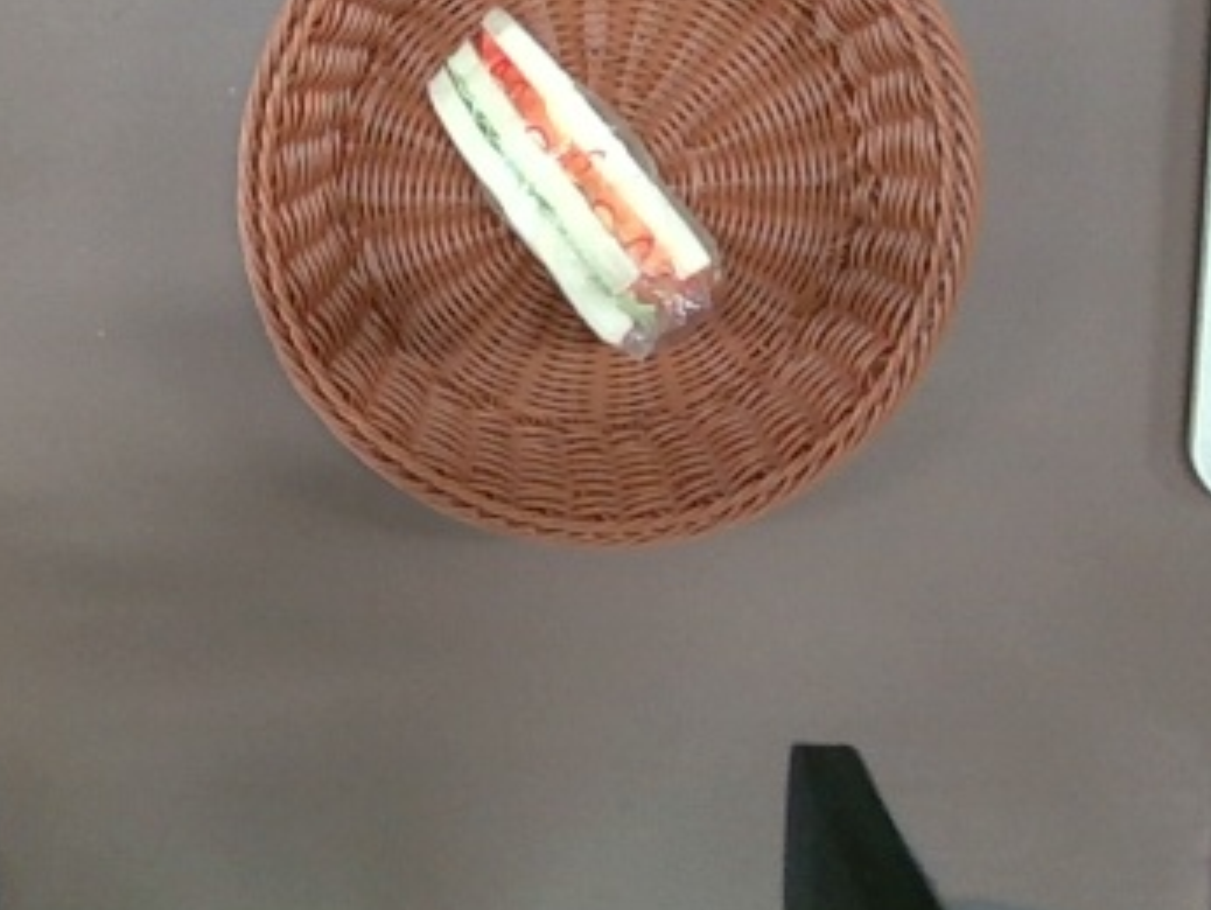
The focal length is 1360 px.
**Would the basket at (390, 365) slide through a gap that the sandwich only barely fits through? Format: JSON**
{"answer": "no"}

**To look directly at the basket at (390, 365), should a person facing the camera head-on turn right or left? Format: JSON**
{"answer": "right"}

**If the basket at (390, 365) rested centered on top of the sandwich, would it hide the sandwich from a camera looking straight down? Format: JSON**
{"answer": "yes"}

